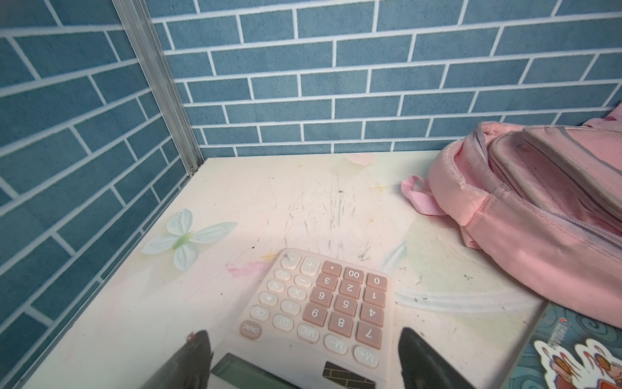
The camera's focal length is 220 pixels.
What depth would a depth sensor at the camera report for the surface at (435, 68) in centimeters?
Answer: Around 36.9 centimetres.
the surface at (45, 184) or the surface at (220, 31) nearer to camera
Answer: The surface at (45, 184).
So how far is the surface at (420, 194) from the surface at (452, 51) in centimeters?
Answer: Around 23.8 centimetres.
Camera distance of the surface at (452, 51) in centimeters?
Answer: Around 35.3 centimetres.
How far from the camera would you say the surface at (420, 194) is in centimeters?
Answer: Around 30.8 centimetres.
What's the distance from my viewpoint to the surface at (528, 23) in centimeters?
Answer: Around 32.6 centimetres.
